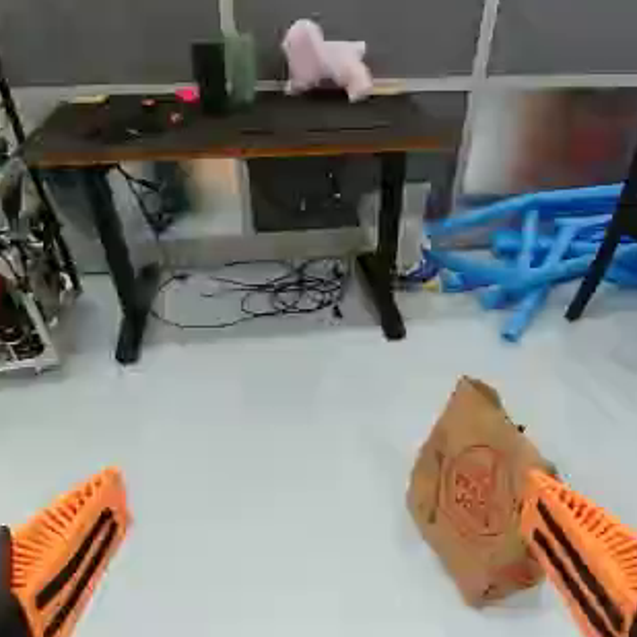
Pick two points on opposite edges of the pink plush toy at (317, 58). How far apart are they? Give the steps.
True span ≈ 26.6 cm
Endpoints: (283, 54), (365, 65)
Span in pixels = √((365 − 283)² + (65 − 54)²) = 83 px
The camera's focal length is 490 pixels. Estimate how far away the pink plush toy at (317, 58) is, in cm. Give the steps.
Distance from the camera = focal length × true span ÷ span in pixels = 490 × 26.6 ÷ 83 = 157.0 cm
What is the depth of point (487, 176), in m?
2.00
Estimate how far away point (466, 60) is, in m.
1.71
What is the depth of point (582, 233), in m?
1.94
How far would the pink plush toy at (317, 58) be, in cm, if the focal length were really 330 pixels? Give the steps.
Distance from the camera = focal length × true span ÷ span in pixels = 330 × 26.6 ÷ 83 = 105.8 cm
